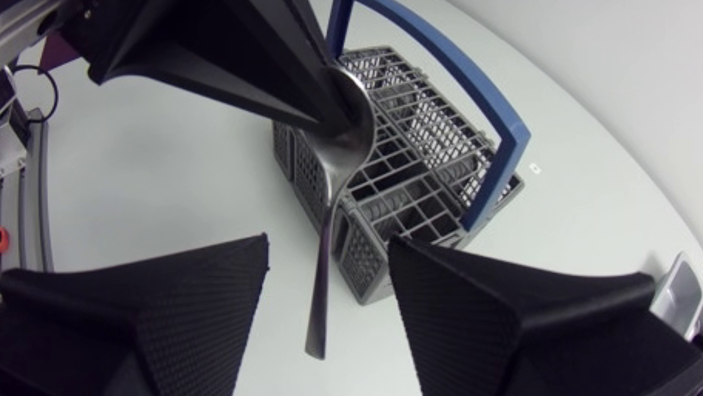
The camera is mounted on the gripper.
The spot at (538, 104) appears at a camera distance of 55.1 cm.
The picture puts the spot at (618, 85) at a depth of 49.9 cm.
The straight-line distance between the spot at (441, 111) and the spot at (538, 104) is 34.9 cm.
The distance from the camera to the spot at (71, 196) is 33.3 cm.
